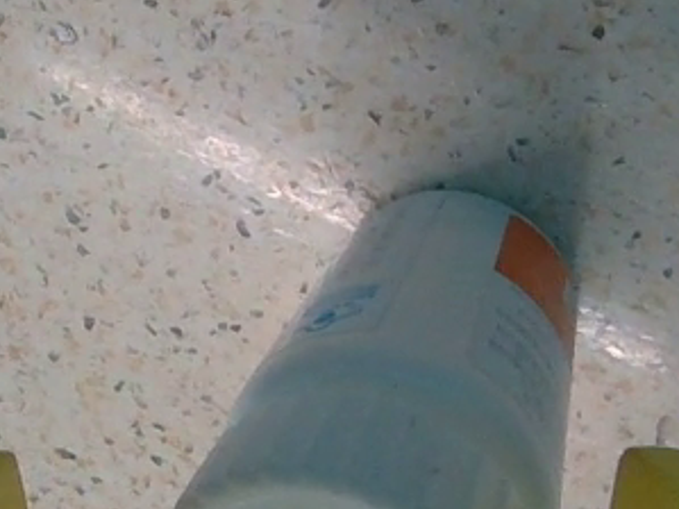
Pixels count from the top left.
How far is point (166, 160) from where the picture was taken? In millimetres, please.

174

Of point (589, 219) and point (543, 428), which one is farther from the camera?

point (589, 219)

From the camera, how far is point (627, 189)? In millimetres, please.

151

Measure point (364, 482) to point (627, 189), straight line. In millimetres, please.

80

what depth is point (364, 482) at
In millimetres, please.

96

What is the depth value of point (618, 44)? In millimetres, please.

142

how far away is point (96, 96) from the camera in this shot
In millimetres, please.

173

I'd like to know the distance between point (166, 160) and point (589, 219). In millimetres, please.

80

